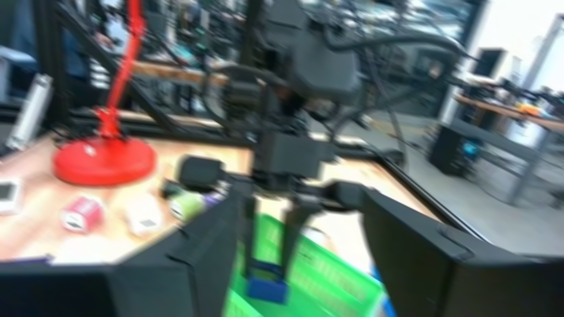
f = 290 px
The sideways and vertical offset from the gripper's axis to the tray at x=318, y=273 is 27 mm right and 153 mm down.
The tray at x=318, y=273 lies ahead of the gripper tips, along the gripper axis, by 129 mm.
